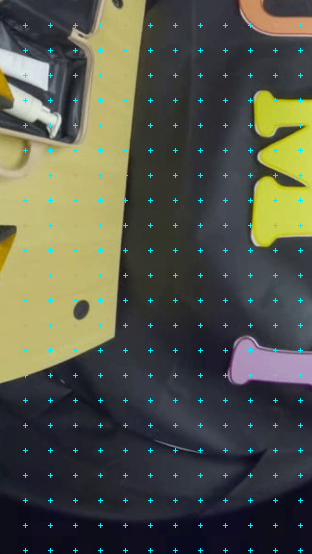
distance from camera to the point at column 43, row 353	61 cm
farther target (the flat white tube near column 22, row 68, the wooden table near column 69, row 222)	the wooden table
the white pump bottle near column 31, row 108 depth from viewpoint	40 cm
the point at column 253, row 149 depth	59 cm
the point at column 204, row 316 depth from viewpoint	69 cm
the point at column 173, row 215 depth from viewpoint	71 cm
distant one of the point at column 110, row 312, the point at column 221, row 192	the point at column 110, row 312
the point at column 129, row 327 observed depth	82 cm
